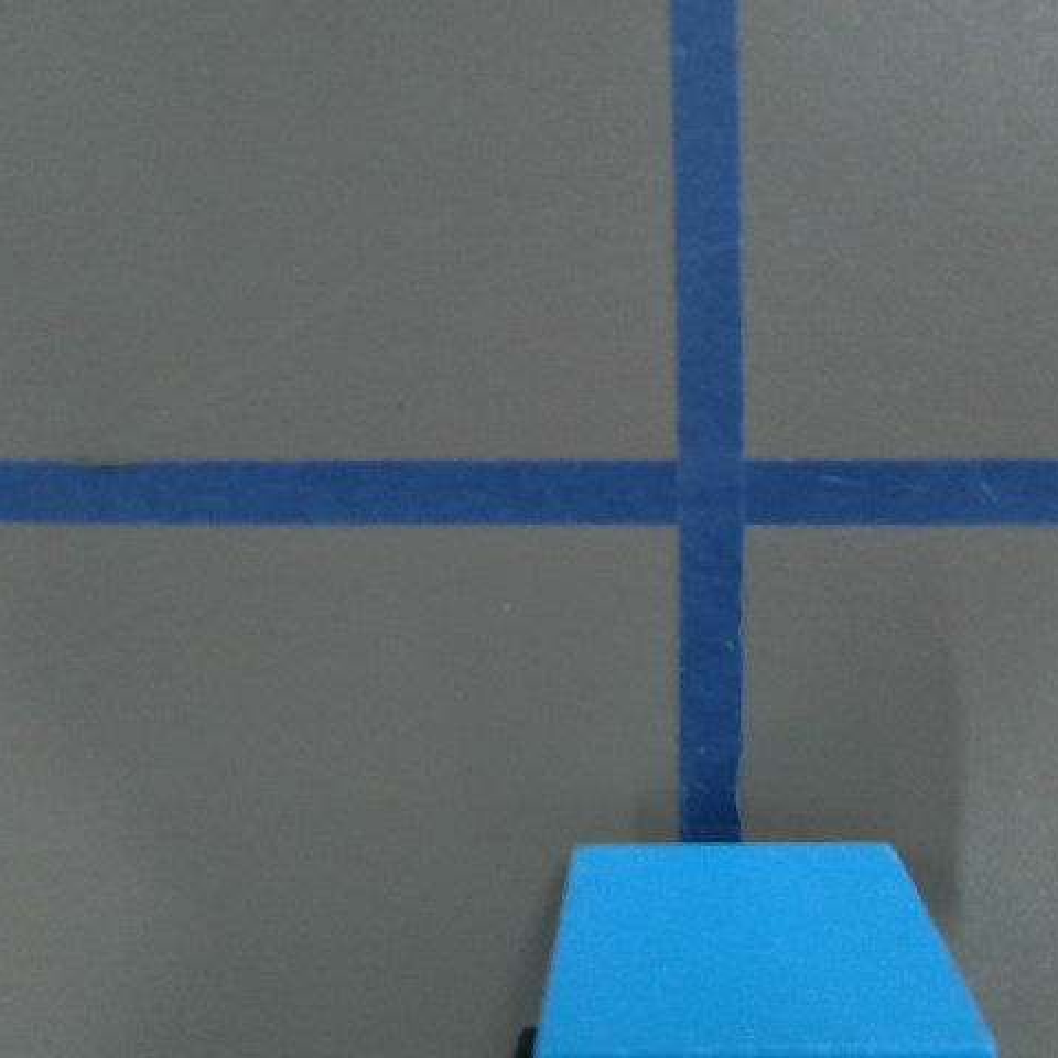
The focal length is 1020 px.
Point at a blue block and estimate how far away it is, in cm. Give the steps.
Position in the image: (695, 948)
Opposite edges: (556, 951), (946, 951)
Size in pixels = 946 - 556 = 390 px
Real size ≈ 4.7 cm
Depth = focal length * real size / size in pixels = 1020 * 4.7 / 390 = 12.3 cm
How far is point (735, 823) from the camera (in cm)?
16.2
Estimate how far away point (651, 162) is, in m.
0.15
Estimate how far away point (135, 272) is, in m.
0.16
